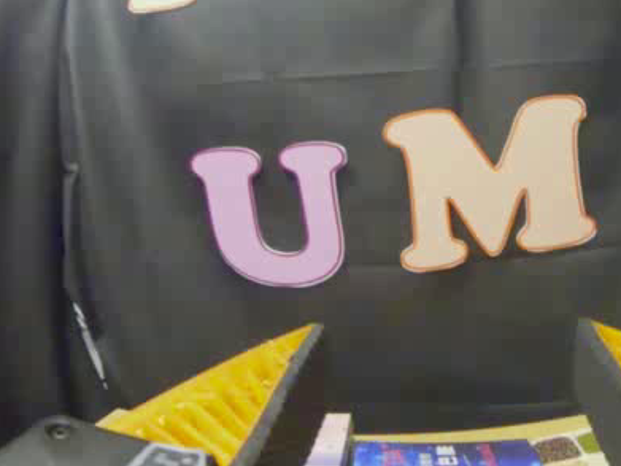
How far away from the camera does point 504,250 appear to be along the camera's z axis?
877 millimetres

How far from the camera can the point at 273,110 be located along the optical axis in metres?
0.943

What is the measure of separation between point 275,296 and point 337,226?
0.668 ft

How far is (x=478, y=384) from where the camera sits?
36.84 inches

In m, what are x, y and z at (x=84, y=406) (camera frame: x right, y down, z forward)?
(-0.554, 0.481, 1.083)

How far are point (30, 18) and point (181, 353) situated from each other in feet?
2.803

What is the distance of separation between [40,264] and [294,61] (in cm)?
72.6

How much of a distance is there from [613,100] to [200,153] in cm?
78.6

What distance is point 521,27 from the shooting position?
0.799 meters

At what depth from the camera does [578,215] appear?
828 mm

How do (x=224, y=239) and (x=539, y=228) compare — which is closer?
(x=539, y=228)

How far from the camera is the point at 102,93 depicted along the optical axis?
1029 mm

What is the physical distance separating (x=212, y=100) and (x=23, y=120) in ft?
1.391

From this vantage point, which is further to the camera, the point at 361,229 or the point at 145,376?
the point at 145,376

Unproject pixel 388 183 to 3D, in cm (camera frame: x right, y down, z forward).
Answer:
(13.7, -9.9, 91.1)

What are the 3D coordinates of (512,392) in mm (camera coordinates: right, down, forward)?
(360, 369, 921)

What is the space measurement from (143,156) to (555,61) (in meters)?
0.826

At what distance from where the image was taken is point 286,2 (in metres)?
0.906

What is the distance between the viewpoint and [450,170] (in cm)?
87.5

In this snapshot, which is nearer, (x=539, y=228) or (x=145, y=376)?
(x=539, y=228)

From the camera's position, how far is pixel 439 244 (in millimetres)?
904
